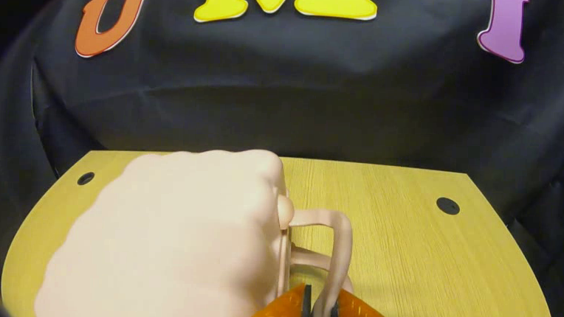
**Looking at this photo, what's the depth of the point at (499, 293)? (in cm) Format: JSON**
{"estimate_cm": 17.5}

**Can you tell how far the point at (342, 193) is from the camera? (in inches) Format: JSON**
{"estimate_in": 15.9}

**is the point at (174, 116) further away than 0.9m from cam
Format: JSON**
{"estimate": false}

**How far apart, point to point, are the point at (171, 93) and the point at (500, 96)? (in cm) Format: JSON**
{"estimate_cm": 71.6}

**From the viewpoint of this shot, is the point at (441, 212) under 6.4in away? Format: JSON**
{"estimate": false}

